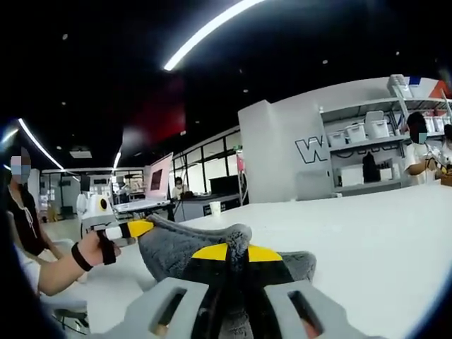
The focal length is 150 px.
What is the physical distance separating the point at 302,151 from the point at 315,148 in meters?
0.256

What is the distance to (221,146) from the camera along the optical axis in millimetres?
4330

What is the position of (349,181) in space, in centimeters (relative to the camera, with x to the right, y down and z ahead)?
(164.7, 6.1, 166.8)

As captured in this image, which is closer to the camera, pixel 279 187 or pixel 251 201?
pixel 279 187

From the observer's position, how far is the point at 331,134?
178.2 cm

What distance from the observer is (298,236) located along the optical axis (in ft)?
1.257

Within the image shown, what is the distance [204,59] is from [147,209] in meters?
2.222

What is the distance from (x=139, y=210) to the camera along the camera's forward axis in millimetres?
543

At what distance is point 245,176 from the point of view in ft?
9.859

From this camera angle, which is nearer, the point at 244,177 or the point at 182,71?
the point at 182,71

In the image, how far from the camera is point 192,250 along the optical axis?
0.165 metres

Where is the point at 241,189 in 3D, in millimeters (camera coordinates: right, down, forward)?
(130, 250, 2920)

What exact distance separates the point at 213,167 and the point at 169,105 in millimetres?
3935

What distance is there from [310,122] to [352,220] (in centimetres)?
253.2

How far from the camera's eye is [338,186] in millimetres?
1871

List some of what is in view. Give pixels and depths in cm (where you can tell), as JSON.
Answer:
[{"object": "towel", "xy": [176, 247], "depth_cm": 17.6}, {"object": "table", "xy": [381, 240]}, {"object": "person", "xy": [24, 212]}]

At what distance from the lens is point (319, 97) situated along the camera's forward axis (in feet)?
7.297
